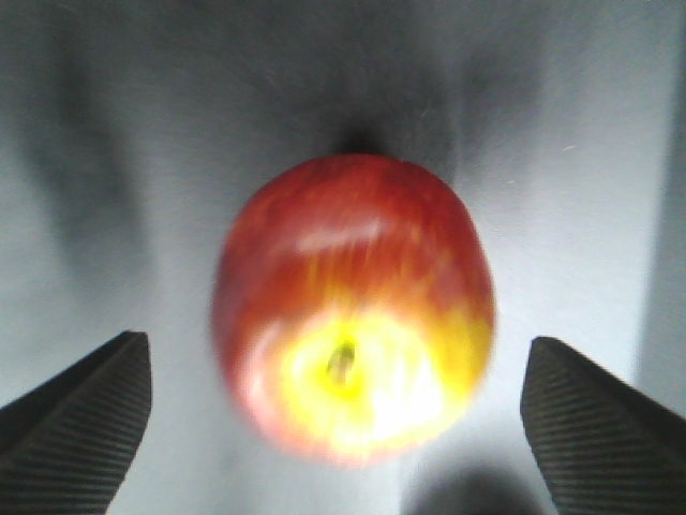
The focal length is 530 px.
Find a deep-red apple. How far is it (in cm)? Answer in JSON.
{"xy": [354, 303], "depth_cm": 11.0}
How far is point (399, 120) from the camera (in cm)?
17.7
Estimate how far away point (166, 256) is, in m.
0.194
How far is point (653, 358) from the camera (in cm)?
19.4
